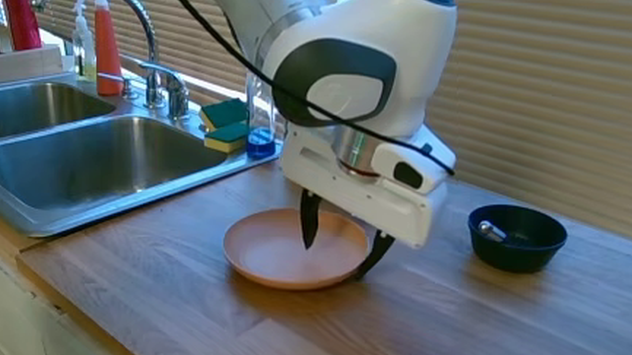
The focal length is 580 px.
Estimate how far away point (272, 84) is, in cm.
48.4
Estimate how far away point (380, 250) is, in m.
0.665
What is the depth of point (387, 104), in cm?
51.0
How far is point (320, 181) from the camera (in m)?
0.655
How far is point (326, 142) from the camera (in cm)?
62.1
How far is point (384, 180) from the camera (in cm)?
59.1
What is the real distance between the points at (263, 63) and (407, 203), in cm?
21.4
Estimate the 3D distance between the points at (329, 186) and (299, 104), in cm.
17.9
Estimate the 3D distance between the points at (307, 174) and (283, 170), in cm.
3.3
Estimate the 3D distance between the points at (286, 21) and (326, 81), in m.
0.065
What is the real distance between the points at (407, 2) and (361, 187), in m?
0.205
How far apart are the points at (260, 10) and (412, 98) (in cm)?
15.7
